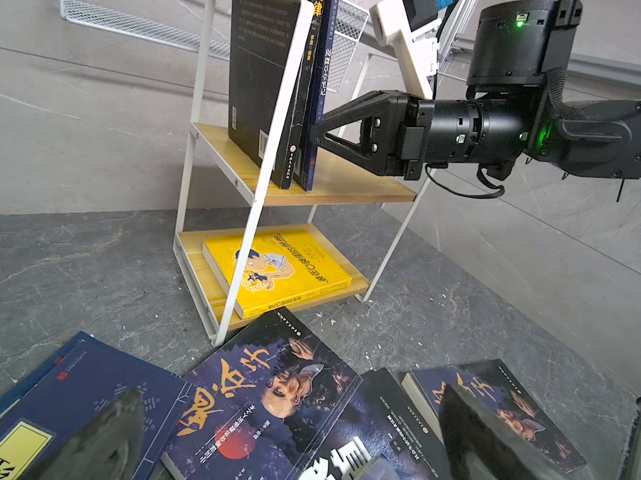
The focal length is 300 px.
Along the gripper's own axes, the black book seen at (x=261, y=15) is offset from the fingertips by 1.2 inches left, 5.5 inches up and 11.4 inches forward.
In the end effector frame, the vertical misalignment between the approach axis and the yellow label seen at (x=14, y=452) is 6.4 inches down.
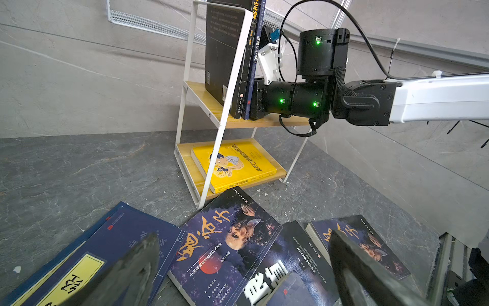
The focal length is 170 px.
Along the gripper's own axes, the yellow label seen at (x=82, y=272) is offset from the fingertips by 8.8 inches left, 6.4 inches down and 2.9 inches forward.
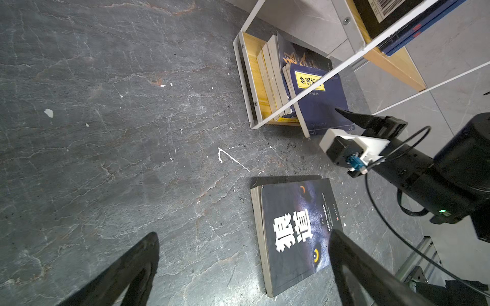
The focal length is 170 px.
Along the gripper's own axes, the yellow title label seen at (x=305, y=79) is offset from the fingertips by 4.4 inches right, 1.9 inches up and 10.7 inches forward.
